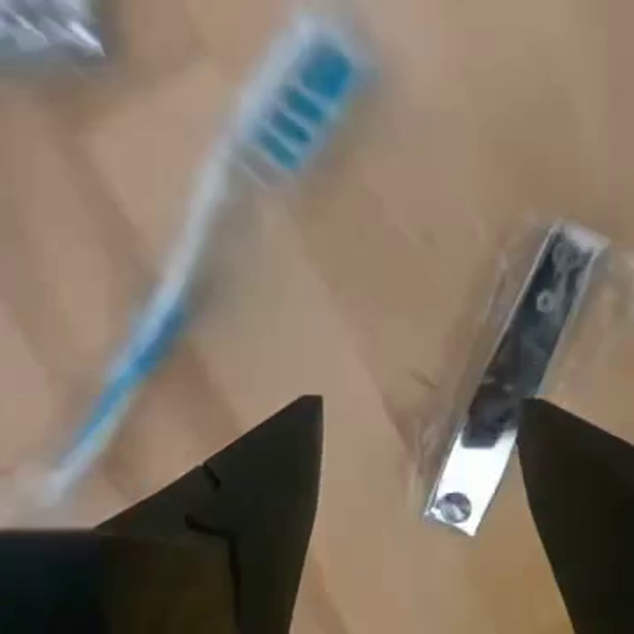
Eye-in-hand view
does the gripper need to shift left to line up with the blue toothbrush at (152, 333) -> Yes
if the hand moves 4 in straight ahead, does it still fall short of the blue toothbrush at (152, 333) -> No
